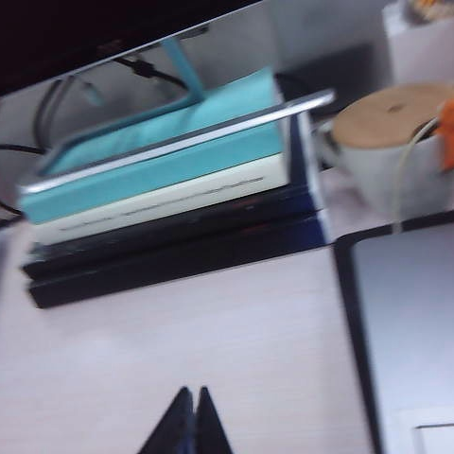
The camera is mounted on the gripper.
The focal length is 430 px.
How far to the left or right of where the gripper is pointing is the lidded mug near (393, 142)? Round it. Reply in plain English.
Answer: Something like 4 inches right.
how far in front of the tool tip is the lidded mug near (393, 142), along the approach
Round it. Reply in plain English.
Answer: 9 inches or so.
